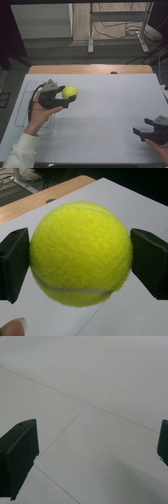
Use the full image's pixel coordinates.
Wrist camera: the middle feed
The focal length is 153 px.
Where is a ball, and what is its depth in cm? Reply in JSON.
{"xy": [80, 253], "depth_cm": 6.6}
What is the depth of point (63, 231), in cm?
6.9
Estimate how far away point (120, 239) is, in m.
0.074
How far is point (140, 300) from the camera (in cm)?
27.0
